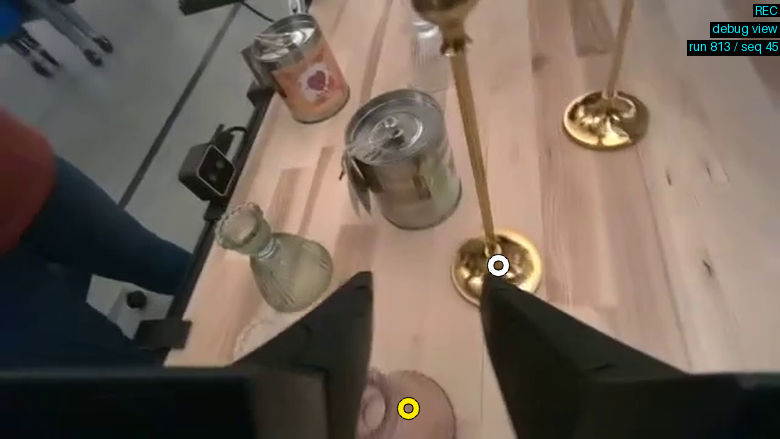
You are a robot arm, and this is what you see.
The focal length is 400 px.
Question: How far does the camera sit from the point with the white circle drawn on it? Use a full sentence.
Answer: The scene depth at the point with the white circle drawn on it is 297 millimetres.

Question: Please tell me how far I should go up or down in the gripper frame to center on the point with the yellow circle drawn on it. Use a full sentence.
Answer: On the wrist cam picture, the point with the yellow circle drawn on it is away from where the fingers aim, vertically, by 151 millimetres down.

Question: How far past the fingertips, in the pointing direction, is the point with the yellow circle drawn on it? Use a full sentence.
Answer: Measured along the approach axis, the fingertips are short of the point with the yellow circle drawn on it by 104 millimetres.

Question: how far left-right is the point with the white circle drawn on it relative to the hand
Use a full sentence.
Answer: The off-center distance of the point with the white circle drawn on it from the gripper centerline is 70 millimetres to the right.

